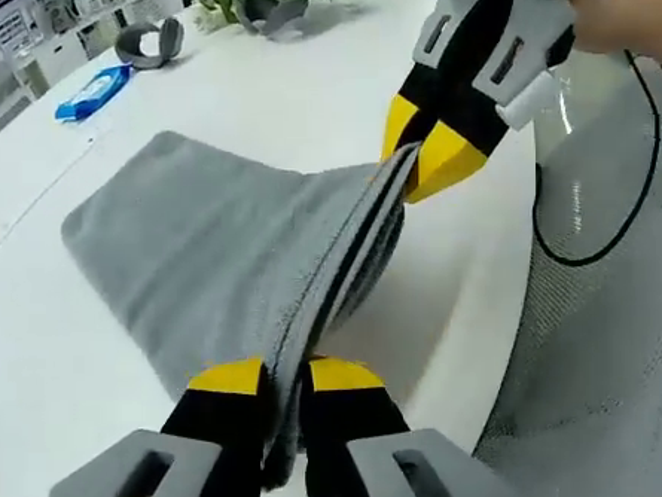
- What is the Euclidean distance between the surface at (131,139) and the surface at (314,179) (centimetres)? Tell me briefly.
- Looks like 28.7 centimetres.
- Would you say the surface at (131,139) sits under 68 centimetres away from the camera? (yes/no)
- yes
- Taking the surface at (314,179) as the closer one, how much farther is the surface at (156,93) (centimetres)? Answer in a sentence.
- The gap is 14.3 centimetres.
- For my depth test, please say which of the surface at (290,54) and the surface at (82,258) is the farther object. Answer in a sentence.
- That's the surface at (290,54).
- Which one is closer up, the surface at (112,36) or the surface at (539,237)? Tell me briefly.
- The surface at (539,237), it seems.
- If you measured straight from the surface at (290,54) to the surface at (112,36) with a ruler, what would you get (centimetres)? Tell me briefly.
- About 397.0 centimetres apart.
